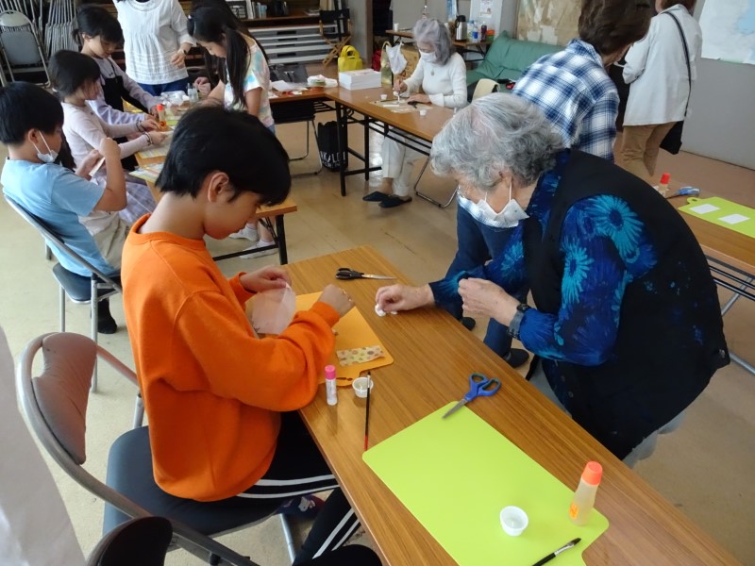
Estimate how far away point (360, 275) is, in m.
1.507
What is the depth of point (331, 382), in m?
1.054
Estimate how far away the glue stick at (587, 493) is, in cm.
79.6
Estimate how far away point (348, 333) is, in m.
1.271
